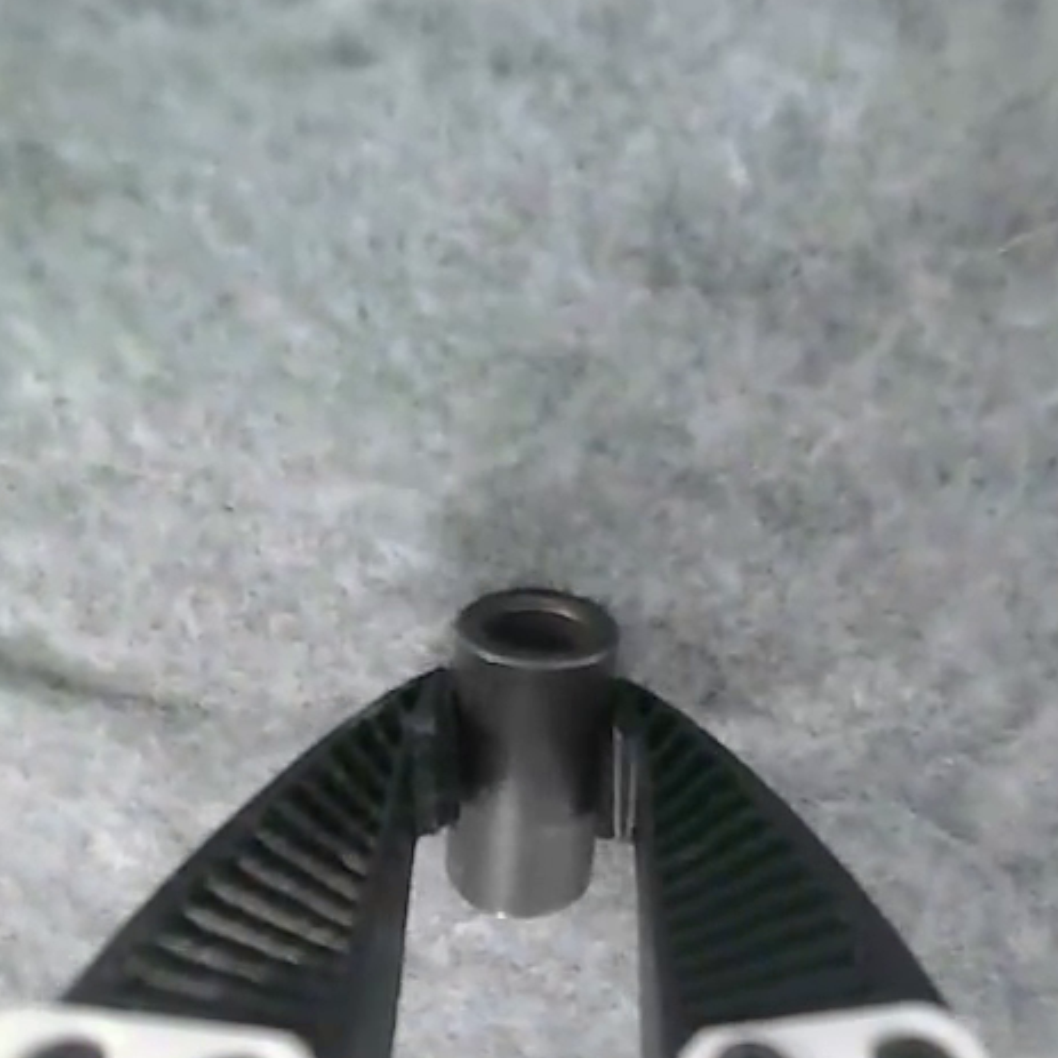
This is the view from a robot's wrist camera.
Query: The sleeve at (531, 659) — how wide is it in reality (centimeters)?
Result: Around 1.7 cm across.
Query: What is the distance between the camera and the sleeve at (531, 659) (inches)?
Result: About 4.2 in from the camera.
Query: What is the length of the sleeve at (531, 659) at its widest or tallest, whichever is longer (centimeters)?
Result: That's around 3.8 cm.
